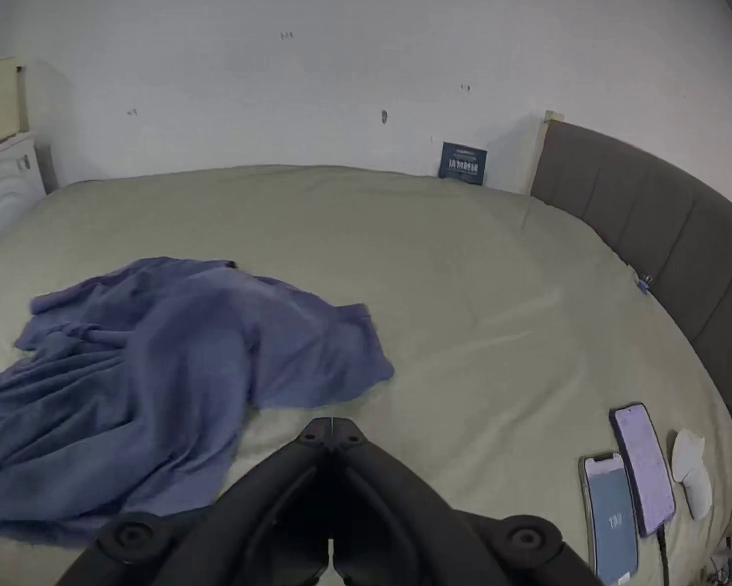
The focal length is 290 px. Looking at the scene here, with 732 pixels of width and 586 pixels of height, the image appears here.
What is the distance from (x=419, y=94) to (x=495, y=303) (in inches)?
31.88

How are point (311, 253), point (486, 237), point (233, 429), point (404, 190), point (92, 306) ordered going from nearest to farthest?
point (233, 429) < point (92, 306) < point (311, 253) < point (486, 237) < point (404, 190)

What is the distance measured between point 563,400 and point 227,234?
1.759ft

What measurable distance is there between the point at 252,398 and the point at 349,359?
0.091m

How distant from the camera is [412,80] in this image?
0.774m

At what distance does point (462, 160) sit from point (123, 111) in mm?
1345

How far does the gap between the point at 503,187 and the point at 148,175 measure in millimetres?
1375

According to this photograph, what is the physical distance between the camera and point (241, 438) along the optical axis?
7.59 inches

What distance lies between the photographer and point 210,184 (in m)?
0.667

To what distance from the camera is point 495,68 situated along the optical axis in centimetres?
73.3

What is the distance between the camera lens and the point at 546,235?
22.48 inches

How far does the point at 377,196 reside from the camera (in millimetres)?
649

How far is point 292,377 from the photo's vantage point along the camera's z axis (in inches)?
8.96

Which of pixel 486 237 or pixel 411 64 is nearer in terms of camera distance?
pixel 486 237

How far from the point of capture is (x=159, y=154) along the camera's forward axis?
2.733 ft

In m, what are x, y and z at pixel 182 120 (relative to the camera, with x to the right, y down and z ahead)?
(-0.656, -0.645, 0.772)

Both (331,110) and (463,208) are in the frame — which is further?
(331,110)

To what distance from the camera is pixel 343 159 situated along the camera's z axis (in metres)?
0.934

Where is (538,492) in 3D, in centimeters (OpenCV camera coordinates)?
(15.4, 16.9, 17.8)

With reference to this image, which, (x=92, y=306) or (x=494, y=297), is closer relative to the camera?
(x=92, y=306)

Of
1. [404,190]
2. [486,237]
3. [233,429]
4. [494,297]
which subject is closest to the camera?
[233,429]

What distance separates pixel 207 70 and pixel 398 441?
115.2 centimetres

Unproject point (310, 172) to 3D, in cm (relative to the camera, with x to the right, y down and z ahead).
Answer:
(-16.1, -36.0, 79.1)
